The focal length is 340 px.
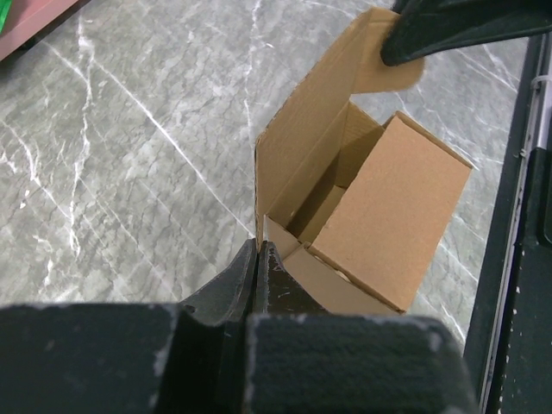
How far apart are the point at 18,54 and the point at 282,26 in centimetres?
26.6

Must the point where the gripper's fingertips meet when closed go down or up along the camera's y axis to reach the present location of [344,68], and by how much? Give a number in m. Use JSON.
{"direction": "up", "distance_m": 0.090}

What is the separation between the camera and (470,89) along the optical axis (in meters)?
0.388

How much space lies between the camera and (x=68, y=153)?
28.2cm

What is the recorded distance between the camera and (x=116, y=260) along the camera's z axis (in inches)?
9.98

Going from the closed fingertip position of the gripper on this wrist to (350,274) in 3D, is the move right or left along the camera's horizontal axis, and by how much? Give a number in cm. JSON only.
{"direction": "right", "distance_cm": 4.4}

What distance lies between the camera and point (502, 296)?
291 millimetres

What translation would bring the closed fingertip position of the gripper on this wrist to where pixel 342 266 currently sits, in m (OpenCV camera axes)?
(0.040, 0.012, 0.021)

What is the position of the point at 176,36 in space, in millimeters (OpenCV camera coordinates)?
(-103, -181, 351)

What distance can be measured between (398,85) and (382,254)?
100 mm

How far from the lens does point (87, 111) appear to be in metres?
0.300

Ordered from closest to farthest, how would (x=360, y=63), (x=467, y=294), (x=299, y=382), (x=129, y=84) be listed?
(x=299, y=382)
(x=360, y=63)
(x=467, y=294)
(x=129, y=84)

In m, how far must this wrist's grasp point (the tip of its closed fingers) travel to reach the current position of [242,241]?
0.127

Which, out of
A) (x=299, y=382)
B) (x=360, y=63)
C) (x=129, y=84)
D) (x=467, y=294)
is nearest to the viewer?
(x=299, y=382)

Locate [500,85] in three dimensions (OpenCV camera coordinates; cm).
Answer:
(26.9, -14.7, 39.8)

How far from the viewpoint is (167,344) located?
1.39 inches

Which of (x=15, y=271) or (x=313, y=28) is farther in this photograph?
(x=313, y=28)

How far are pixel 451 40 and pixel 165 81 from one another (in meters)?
0.255

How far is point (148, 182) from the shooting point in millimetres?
282

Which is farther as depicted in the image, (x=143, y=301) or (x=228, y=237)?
(x=228, y=237)

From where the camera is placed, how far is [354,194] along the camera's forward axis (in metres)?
0.187

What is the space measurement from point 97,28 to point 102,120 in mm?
115

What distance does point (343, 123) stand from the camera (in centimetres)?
22.4

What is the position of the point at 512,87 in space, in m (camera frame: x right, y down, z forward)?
(0.285, -0.146, 0.400)

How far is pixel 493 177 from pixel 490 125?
68 mm

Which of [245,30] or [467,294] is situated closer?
[467,294]

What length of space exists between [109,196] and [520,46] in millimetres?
523
